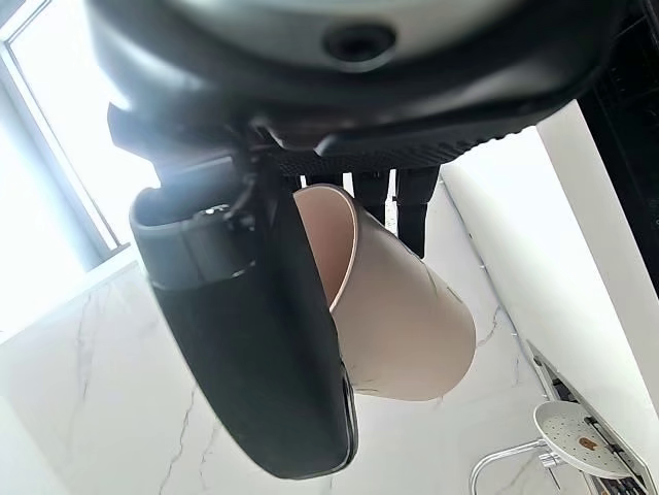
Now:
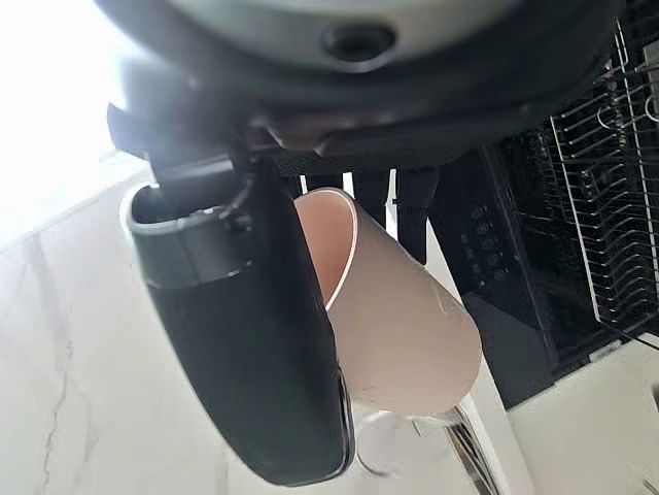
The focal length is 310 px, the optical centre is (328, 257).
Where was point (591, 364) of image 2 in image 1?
out of view
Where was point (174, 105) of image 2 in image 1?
on the gripper
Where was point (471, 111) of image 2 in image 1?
on the gripper
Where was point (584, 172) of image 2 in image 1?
out of view
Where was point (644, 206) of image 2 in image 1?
out of view
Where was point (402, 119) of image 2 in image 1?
on the gripper
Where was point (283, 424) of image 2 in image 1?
on the gripper
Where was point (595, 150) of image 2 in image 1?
out of view
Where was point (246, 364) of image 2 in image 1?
on the gripper
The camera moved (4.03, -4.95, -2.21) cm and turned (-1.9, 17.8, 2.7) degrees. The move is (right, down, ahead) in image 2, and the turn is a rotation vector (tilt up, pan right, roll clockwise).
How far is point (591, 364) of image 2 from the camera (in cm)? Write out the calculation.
Match in image 1: out of view, so can't triangulate
Estimated depth ≈ 46.3 cm
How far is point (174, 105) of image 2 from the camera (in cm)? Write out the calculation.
Match in image 1: it moves with the camera, so can't triangulate
Estimated depth ≈ 4.7 cm
